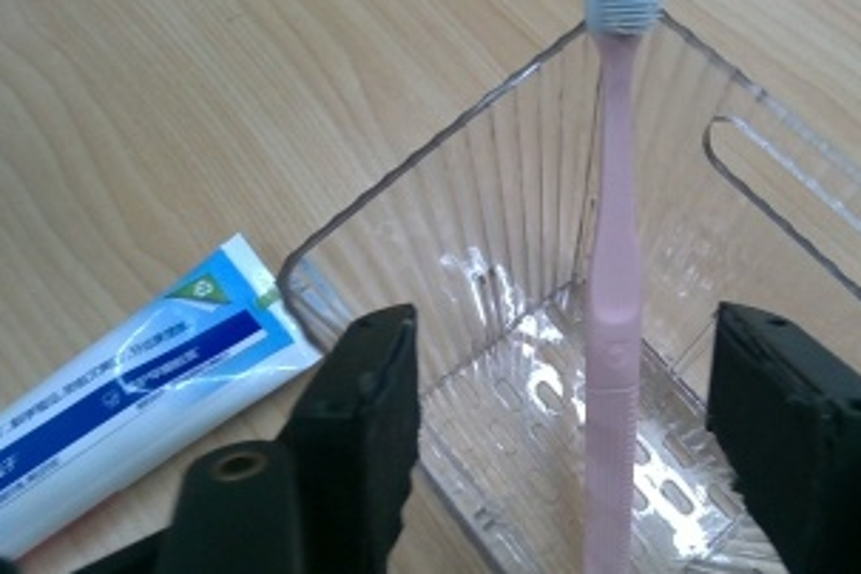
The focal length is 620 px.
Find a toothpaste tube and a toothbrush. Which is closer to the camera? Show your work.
Toothpaste tube: at (211, 348), depth ≈ 20.2 cm
Toothbrush: at (618, 251), depth ≈ 13.2 cm
Depths: 13.2 < 20.2
Closer to the camera: toothbrush
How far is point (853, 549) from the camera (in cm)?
7.3
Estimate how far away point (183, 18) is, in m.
0.274
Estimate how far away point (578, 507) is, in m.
0.196
